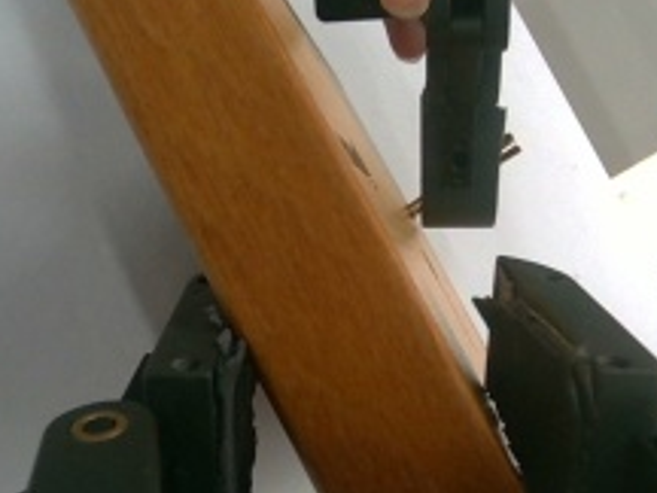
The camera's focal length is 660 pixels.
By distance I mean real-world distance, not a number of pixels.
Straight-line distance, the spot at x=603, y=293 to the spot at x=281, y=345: 0.33 metres.
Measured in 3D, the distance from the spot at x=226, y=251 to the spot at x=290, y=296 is 0.01 metres.
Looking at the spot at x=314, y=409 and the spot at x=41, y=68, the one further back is the spot at x=41, y=68.
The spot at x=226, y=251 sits 0.08 metres from the camera.
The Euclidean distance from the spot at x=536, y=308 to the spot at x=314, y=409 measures 0.03 metres.
